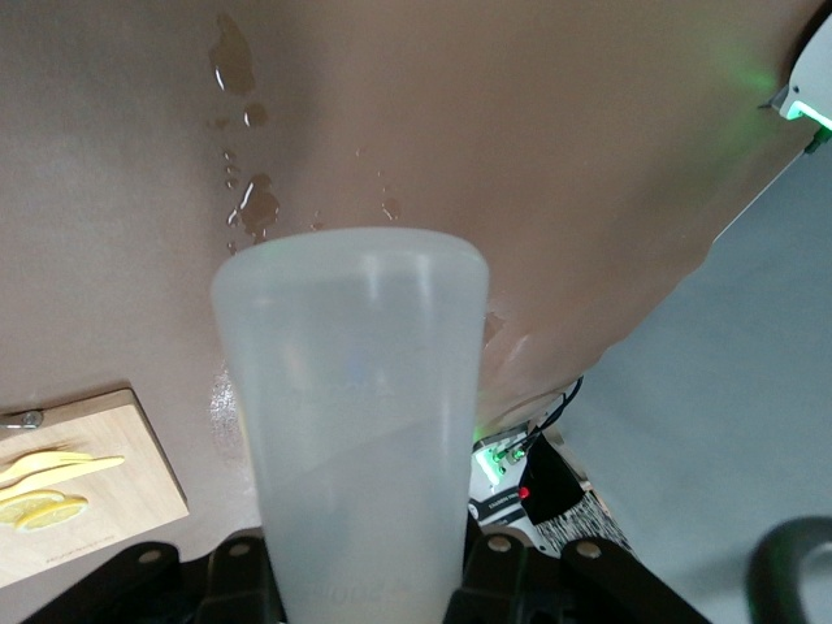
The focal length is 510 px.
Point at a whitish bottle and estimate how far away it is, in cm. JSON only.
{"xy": [350, 429], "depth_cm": 11.4}
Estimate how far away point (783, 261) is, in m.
1.249
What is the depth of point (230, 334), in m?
0.120
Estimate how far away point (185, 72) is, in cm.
23.8
